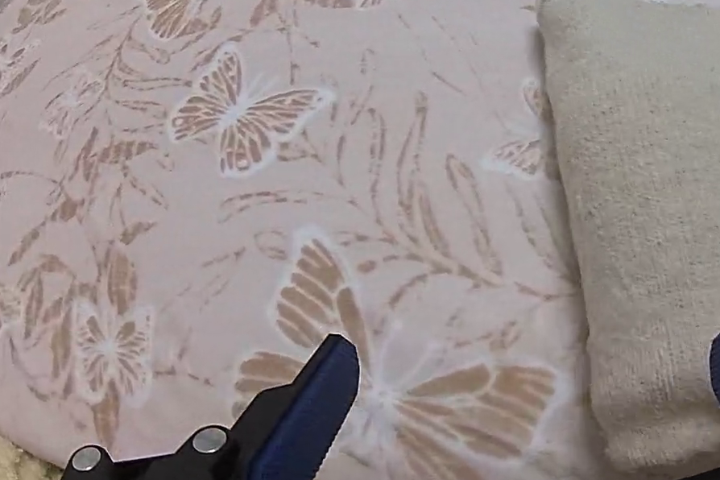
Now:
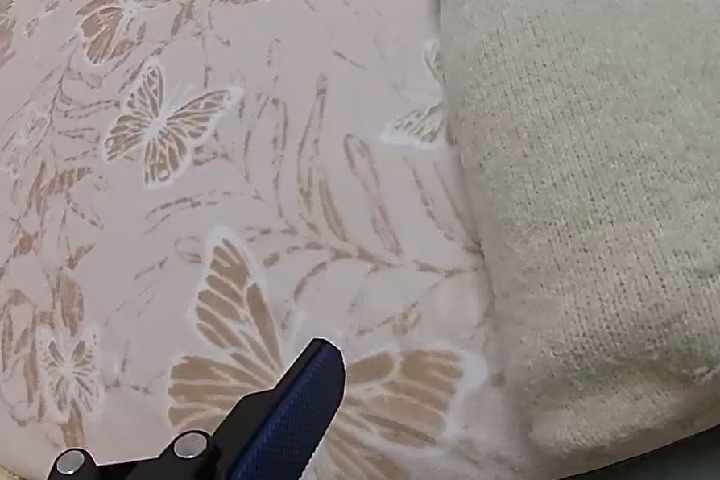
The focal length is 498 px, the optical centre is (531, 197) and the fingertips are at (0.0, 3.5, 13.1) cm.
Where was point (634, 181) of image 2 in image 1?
out of view
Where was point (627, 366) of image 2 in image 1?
[700, 403]
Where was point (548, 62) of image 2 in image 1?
[660, 129]
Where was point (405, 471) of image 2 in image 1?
out of view
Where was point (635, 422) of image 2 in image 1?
[696, 446]
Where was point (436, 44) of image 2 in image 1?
[534, 83]
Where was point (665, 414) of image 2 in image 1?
[719, 440]
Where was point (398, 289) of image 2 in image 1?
[498, 308]
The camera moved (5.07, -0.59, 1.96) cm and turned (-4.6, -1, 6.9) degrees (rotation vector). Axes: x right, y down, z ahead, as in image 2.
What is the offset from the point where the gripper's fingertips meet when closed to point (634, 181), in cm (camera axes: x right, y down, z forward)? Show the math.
In image 1: out of view, so can't triangulate
Depth by eye ≈ 16.0 cm
Right of the camera = (x - centre x) · depth / focal length = (634 - 531) · 16.0 / 498 = 3.3 cm
Down from the camera = (y - centre y) · depth / focal length = (181 - 197) · 16.0 / 498 = -0.5 cm
From the fingertips = (right, down, depth) - fingertips = (3.3, -0.5, 16.0) - (0.0, 3.5, 13.1) = (3.3, -4.0, 2.9) cm
Between the fingers? no
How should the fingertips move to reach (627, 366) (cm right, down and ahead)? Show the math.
In image 1: (700, 403)
Lens distortion: too large to triangulate
Depth by eye ≈ 14.4 cm
Right of the camera ≈ 3.0 cm
Down from the camera ≈ 5.2 cm
From the fingertips = (right, down, depth) - fingertips = (3.0, 5.2, 14.4) - (0.0, 3.5, 13.1) = (3.0, 1.7, 1.3) cm
Between the fingers? no
